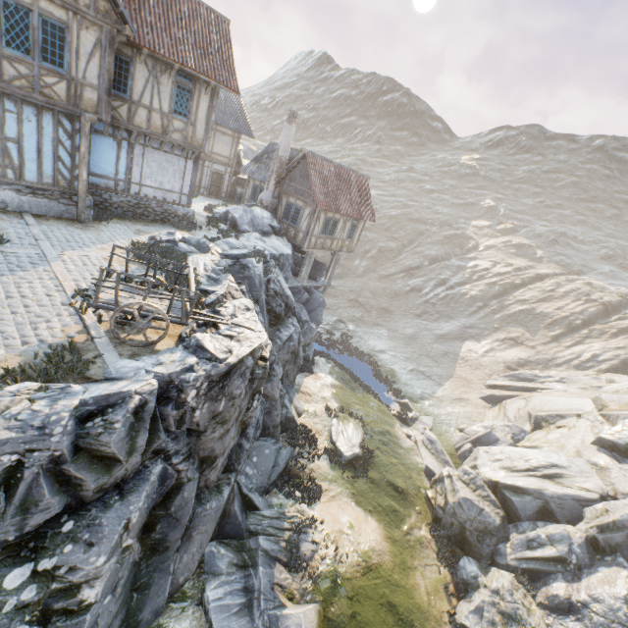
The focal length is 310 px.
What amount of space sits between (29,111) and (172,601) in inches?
639

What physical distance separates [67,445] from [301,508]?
1026 cm

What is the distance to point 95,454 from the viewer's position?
5.61 meters

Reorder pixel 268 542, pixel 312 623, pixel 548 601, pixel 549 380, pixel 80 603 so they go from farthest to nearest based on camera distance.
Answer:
pixel 549 380 → pixel 548 601 → pixel 268 542 → pixel 312 623 → pixel 80 603

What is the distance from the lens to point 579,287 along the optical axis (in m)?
42.9

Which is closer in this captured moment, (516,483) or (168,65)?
(168,65)

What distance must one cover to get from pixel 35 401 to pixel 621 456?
26.1 metres

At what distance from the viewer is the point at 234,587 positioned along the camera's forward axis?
9492mm

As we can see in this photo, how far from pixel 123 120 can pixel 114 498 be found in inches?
568

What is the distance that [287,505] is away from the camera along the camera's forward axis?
12906 millimetres

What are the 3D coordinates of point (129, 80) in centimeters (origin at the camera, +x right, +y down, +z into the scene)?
(-753, -949, 1278)

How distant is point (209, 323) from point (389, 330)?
103ft

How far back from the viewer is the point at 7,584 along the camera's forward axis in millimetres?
5137

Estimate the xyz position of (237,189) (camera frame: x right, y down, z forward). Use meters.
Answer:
(-7.17, -11.70, 29.61)

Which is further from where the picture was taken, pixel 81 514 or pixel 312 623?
pixel 312 623

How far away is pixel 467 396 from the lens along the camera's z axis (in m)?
28.9

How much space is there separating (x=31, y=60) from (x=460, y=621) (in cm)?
2472

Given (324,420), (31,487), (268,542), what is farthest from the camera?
(324,420)

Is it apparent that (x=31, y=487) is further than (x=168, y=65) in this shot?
No

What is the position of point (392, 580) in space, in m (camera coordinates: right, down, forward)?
(2.98, 10.05, 11.84)

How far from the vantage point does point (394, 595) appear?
448 inches

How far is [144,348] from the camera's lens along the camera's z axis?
7.44m

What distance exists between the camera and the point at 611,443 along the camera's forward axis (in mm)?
18156
